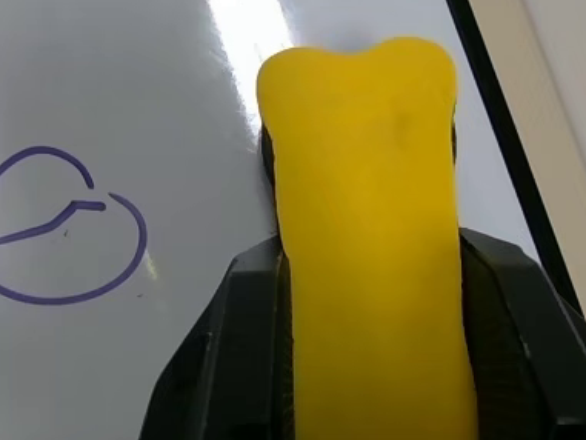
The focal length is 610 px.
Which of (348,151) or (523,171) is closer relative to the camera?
(348,151)

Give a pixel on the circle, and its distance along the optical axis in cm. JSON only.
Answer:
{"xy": [56, 225], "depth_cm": 12.1}

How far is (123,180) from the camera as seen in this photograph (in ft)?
0.403

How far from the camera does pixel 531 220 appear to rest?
0.409ft

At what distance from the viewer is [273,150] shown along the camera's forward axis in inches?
3.75

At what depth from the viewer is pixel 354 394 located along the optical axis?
86 millimetres

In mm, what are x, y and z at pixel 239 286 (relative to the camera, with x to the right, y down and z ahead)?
(-7, 9, 81)

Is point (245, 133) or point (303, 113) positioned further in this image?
point (245, 133)

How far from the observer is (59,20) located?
4.92 inches

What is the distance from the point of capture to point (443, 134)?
0.309 ft

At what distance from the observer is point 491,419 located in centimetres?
7.9

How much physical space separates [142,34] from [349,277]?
0.072 metres

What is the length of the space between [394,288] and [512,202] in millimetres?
50

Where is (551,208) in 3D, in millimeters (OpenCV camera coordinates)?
(54, -2, 126)

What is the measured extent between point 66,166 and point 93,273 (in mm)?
22

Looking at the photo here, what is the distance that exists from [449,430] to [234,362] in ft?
0.115

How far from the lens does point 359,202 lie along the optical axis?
0.092 metres

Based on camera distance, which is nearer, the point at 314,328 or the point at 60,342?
the point at 314,328

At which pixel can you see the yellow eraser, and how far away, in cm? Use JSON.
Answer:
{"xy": [369, 250], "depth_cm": 9.0}
